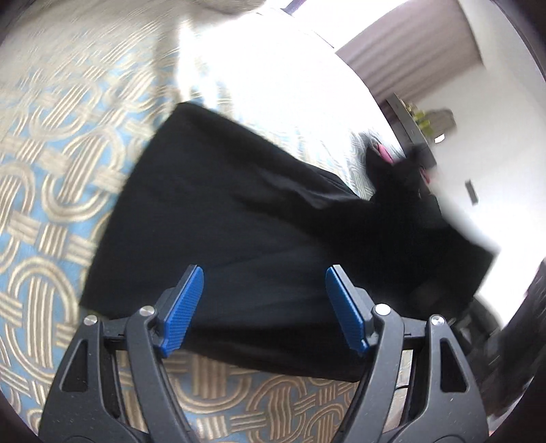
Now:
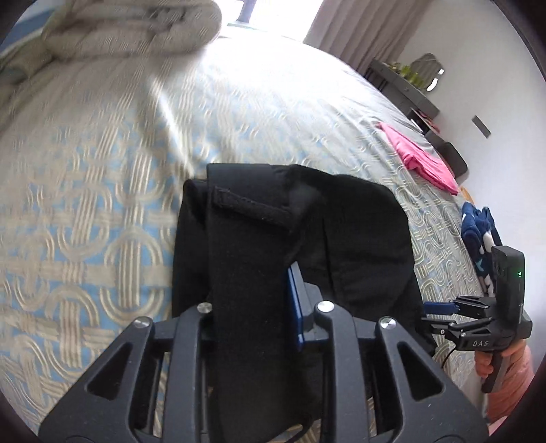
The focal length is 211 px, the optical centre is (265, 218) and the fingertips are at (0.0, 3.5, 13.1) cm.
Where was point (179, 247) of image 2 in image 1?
[145, 162]
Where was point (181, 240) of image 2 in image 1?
[149, 155]
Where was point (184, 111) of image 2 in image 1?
[201, 53]
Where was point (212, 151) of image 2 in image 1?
[211, 92]
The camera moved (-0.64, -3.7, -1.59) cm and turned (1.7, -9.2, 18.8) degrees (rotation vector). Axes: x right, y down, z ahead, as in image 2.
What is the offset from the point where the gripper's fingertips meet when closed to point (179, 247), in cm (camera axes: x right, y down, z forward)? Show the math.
In image 1: (145, 162)
Lens distortion: too large to triangulate
Depth by eye ≈ 15.6 cm
Right of the camera ≈ -6.8 cm
Down from the camera ≈ 2.3 cm
Offset = (right, down, depth) - fingertips = (-6.8, 2.3, 15.6) - (0.0, 3.5, 13.1) = (-6.8, -1.2, 2.5) cm
Would closing now pinch that exact spot? no
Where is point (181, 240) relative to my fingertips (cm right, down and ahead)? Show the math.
In image 1: (149, 155)
Lens distortion: too large to triangulate
Depth by eye ≈ 15.9 cm
Right of the camera ≈ -6.7 cm
Down from the camera ≈ 1.8 cm
Offset = (right, down, depth) - fingertips = (-6.7, 1.8, 15.9) - (0.0, 3.5, 13.1) = (-6.7, -1.7, 2.8) cm
Would closing now pinch that exact spot? no
